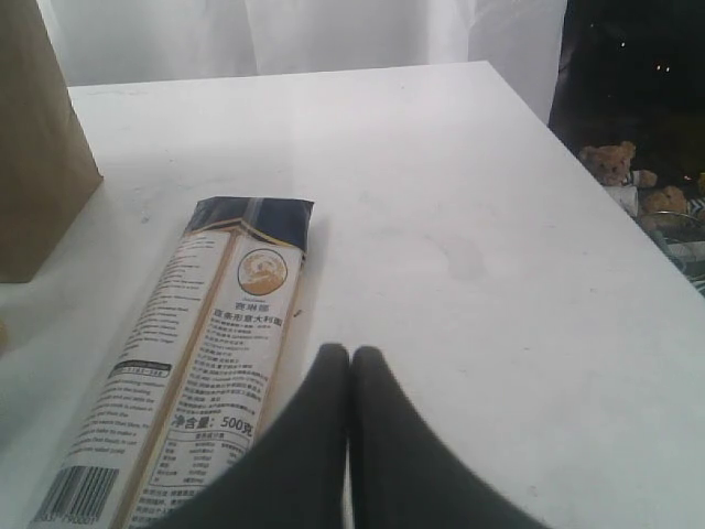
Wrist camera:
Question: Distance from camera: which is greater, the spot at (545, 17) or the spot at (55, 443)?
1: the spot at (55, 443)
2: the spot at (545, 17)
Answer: 2

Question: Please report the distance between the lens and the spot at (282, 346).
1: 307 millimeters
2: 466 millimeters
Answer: 1

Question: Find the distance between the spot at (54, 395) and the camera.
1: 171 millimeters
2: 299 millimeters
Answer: 2

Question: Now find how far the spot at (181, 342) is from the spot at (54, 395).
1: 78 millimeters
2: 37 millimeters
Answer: 1

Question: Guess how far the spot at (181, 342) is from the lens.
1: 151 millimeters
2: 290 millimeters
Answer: 2

